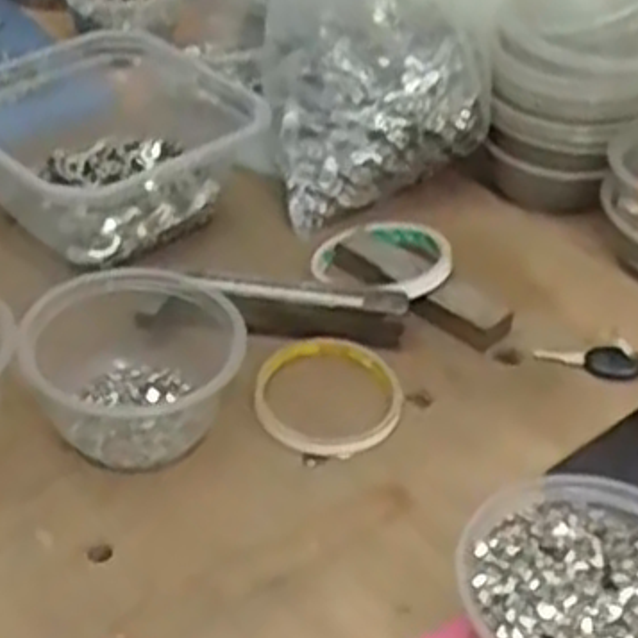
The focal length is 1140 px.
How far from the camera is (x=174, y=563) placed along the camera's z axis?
54.9 cm

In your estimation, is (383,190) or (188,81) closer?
(383,190)

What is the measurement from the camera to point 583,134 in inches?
29.85

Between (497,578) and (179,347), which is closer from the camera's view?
(497,578)

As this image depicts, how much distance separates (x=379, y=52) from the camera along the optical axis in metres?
0.78

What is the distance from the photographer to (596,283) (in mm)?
752

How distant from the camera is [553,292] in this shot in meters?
0.73

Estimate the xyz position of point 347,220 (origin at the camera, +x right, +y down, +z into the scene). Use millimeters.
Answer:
(19, -66, 786)

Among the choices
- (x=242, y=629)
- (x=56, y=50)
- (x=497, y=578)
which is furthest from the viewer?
(x=56, y=50)

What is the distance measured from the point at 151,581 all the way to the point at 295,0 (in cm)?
44.5

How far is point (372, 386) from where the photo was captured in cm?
65.3

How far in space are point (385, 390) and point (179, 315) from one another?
0.413 feet

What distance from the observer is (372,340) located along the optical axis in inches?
26.64

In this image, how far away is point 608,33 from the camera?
2.418ft

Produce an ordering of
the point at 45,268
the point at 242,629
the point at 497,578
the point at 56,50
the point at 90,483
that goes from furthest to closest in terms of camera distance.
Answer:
1. the point at 56,50
2. the point at 45,268
3. the point at 90,483
4. the point at 242,629
5. the point at 497,578

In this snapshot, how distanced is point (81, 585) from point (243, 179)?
13.59 inches

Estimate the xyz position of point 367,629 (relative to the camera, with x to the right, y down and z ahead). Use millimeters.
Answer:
(23, 146, 527)

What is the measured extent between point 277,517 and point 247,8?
552 mm

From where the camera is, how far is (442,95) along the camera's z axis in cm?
76.5

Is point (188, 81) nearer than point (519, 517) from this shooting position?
No

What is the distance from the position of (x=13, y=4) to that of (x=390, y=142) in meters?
0.41

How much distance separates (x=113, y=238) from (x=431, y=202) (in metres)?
0.23

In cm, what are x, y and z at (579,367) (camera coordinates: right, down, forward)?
(15.2, 2.9, 67.9)
